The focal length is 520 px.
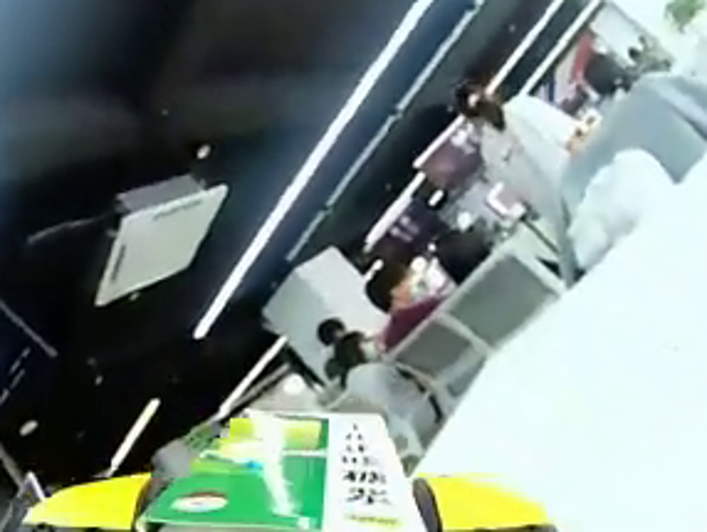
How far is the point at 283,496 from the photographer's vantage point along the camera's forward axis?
0.094 meters

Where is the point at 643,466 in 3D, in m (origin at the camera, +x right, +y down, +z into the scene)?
(0.220, 0.147, 0.327)

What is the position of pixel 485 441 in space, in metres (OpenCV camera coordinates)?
(0.194, 0.249, 0.707)

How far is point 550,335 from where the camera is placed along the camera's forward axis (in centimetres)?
91.2

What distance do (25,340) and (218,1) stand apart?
2.574 m

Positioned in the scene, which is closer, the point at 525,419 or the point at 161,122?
the point at 525,419

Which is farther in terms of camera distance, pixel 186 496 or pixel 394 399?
pixel 394 399

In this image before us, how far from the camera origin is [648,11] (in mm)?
4436

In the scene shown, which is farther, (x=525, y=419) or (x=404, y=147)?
(x=404, y=147)

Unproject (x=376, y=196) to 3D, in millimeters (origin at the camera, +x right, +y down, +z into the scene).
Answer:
(265, -753, 5713)

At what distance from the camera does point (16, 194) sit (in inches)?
96.25

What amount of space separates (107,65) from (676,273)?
2.685 meters

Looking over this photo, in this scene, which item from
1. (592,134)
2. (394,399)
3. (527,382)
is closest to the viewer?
(527,382)

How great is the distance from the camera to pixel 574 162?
1.363m

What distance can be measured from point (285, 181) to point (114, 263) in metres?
1.833

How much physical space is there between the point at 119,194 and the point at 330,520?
3.490 m

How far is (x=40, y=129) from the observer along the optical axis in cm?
230.7

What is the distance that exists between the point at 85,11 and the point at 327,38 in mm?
2016

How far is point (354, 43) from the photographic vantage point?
3.963 m

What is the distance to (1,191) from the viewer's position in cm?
234.3

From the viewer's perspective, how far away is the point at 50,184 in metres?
2.620

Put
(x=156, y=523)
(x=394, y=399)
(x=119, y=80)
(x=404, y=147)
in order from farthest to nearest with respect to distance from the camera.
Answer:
1. (x=404, y=147)
2. (x=394, y=399)
3. (x=119, y=80)
4. (x=156, y=523)

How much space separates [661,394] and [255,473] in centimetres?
41.2
